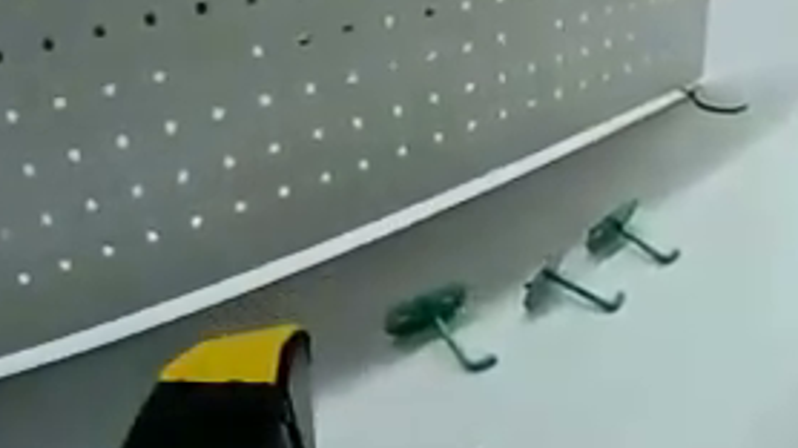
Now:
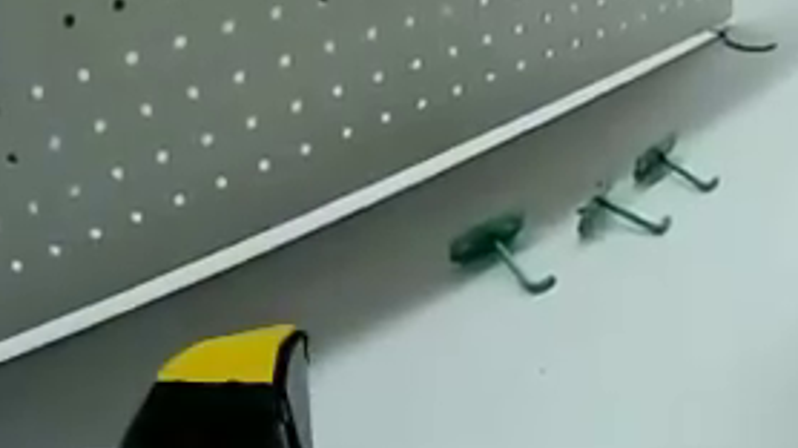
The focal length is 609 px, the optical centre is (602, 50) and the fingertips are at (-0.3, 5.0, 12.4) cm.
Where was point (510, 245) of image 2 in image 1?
[449, 320]
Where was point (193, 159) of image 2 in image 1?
[168, 195]
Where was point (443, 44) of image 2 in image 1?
[425, 91]
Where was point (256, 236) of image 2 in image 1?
[214, 285]
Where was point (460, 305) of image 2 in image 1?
[398, 381]
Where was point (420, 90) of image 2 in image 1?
[401, 137]
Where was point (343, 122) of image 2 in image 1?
[321, 166]
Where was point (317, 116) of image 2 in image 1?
[295, 158]
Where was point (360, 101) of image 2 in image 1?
[339, 146]
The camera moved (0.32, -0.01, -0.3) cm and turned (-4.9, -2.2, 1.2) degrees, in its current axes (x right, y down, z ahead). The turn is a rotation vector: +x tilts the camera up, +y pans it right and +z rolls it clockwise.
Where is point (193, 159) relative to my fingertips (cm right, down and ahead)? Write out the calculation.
In image 1: (168, 195)
Lens distortion: too large to triangulate
Depth ≈ 24.7 cm
Right of the camera ≈ -20.1 cm
Down from the camera ≈ 5.3 cm
Offset = (right, down, depth) − fingertips = (-20.1, 5.3, 24.7) − (-0.3, 5.0, 12.4) = (-19.8, 0.3, 12.3) cm
Between the fingers? no
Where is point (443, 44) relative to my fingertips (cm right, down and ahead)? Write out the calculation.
In image 1: (425, 91)
Lens distortion: small
Without the rotation = (425, 91) rotated by (4.9, 2.2, -1.2) degrees = (451, 42)
Shift in x = 451 − 443 = 8 px, too small to triangulate
Depth ≈ 35.0 cm
Right of the camera ≈ -9.4 cm
Down from the camera ≈ -0.4 cm
Offset = (right, down, depth) − fingertips = (-9.4, -0.4, 35.0) − (-0.3, 5.0, 12.4) = (-9.1, -5.4, 22.6) cm
Between the fingers? no
